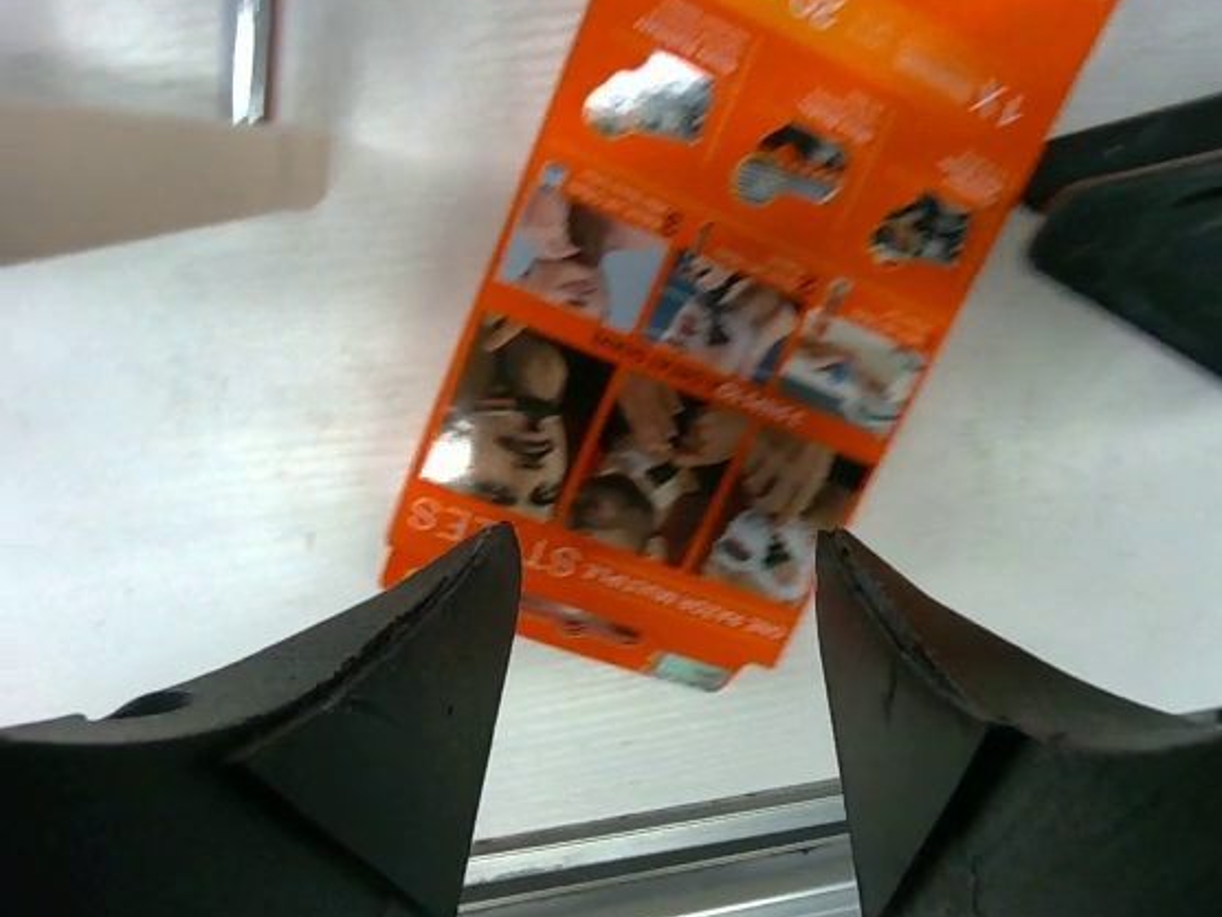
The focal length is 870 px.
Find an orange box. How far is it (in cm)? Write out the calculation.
Pixel: (807, 102)
Opposite edges: (525, 173), (943, 336)
Size in pixels = √((943 − 525)² + (336 − 173)²) = 449 px
Real size ≈ 9.4 cm
Depth = focal length × real size / size in pixels = 870 × 9.4 / 449 = 18.2 cm
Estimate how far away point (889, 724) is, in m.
0.094
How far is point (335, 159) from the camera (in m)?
0.184
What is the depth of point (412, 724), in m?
0.095
